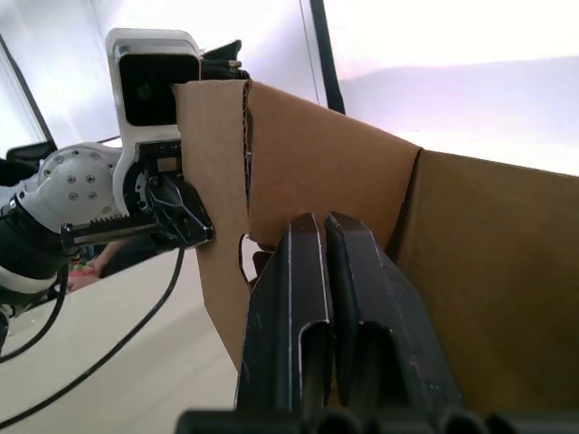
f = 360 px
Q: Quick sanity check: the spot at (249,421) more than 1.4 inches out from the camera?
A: Yep.
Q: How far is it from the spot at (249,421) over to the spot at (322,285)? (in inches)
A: 1.0
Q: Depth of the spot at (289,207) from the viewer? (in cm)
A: 9.9
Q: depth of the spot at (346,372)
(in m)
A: 0.068
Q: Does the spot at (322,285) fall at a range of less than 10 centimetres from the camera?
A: Yep.
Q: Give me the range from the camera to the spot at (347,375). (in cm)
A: 6.8
